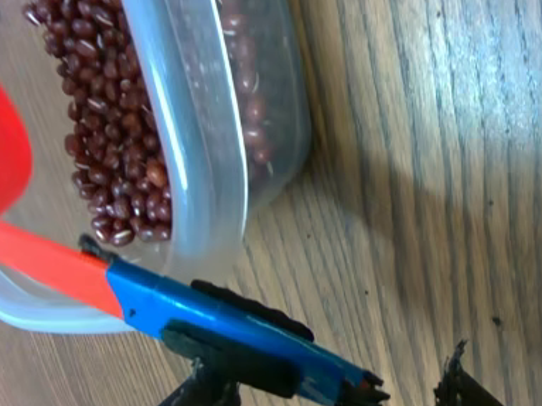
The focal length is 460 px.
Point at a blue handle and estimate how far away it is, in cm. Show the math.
Position in the image: (157, 300)
Edges: (111, 286), (340, 386)
Apparent span = sqrt((340 - 111)^2 + (386 - 286)^2) = 250 px
Physical span ≈ 4.7 cm
Distance = focal length * physical span / apparent span = 460 * 4.7 / 250 = 8.6 cm
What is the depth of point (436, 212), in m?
0.143
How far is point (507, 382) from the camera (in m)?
0.149
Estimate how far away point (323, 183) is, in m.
0.157
